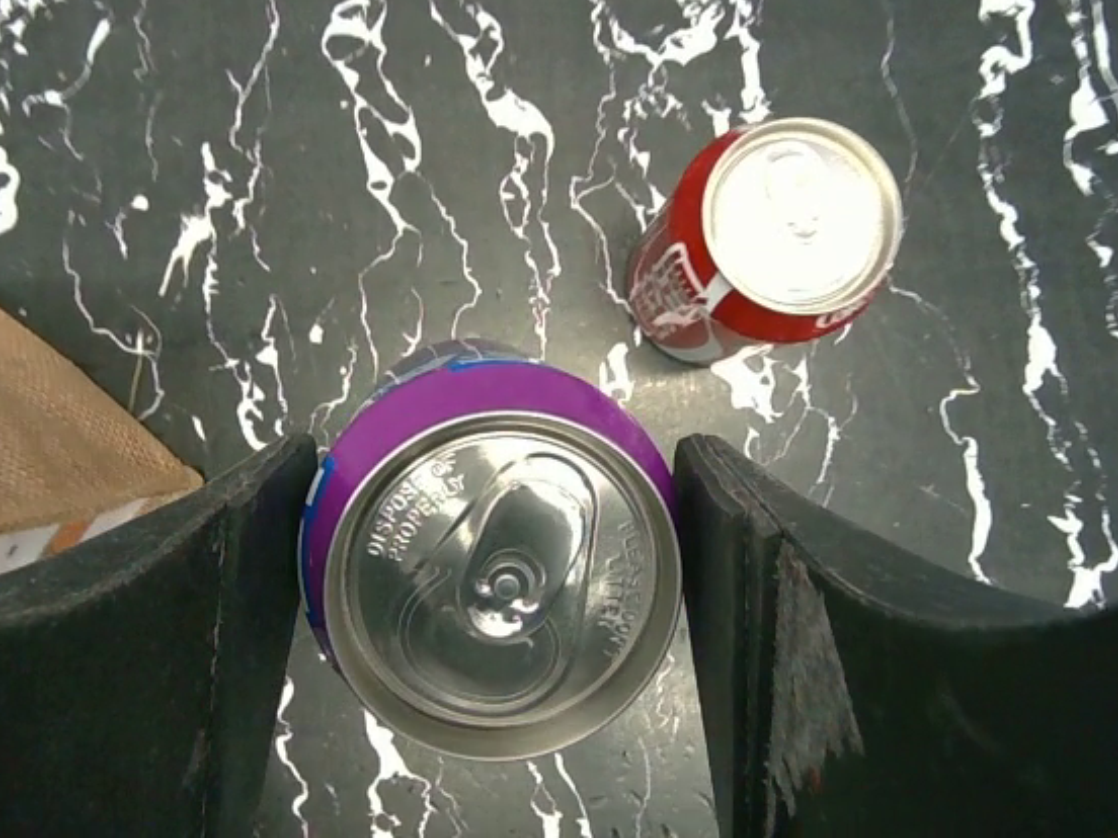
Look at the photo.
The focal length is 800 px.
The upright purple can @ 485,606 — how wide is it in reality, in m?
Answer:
0.061 metres wide.
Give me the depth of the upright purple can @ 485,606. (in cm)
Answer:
Depth: 11.9 centimetres.
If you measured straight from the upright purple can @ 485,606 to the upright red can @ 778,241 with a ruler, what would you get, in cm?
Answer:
My estimate is 13.5 centimetres.
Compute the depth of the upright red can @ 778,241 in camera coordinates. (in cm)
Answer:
About 21.2 centimetres from the camera.
